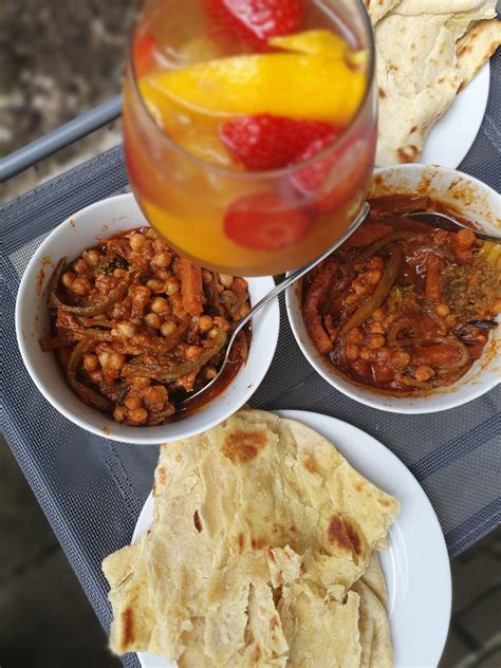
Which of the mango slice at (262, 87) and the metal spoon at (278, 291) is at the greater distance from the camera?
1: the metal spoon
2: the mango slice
1
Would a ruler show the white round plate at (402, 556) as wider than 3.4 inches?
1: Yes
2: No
1
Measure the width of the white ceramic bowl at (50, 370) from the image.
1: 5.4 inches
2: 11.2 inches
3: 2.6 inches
1
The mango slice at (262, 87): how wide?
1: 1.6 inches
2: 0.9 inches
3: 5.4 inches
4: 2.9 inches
2
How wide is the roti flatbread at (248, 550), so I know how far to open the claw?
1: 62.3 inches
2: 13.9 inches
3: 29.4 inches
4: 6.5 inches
4
